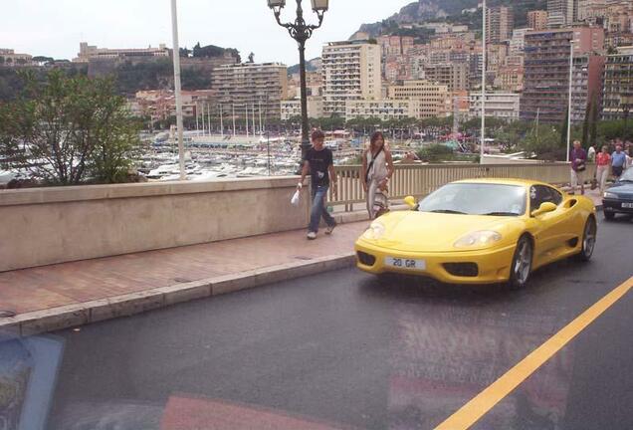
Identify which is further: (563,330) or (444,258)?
(444,258)

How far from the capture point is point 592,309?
6676 millimetres

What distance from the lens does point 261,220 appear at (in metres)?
10.6

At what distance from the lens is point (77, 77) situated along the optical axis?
30.5 feet

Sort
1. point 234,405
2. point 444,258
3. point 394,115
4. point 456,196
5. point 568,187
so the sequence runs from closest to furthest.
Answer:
1. point 234,405
2. point 444,258
3. point 456,196
4. point 568,187
5. point 394,115

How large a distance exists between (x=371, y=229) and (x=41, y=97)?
490cm

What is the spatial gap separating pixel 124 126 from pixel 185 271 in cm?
279

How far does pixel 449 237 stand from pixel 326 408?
11.7ft

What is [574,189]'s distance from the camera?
2145 centimetres

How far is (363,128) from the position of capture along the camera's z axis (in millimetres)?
24375

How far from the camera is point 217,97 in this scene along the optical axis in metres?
18.9

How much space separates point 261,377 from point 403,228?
3465 millimetres

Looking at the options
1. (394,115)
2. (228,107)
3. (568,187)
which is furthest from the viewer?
(394,115)

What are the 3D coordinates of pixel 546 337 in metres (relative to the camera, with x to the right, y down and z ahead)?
(2.01, 1.07, 5.64)

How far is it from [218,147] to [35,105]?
29.2ft

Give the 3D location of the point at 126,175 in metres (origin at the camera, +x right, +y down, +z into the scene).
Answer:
(-2.82, -0.58, 9.61)

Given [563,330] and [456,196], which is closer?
[563,330]

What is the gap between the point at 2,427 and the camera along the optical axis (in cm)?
380

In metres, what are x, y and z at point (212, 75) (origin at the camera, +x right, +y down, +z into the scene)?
(-3.09, -4.16, 19.22)

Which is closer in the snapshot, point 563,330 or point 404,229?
point 563,330

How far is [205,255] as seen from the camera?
29.1ft

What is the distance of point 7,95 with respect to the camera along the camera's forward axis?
8914 millimetres

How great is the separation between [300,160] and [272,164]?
39.8 inches
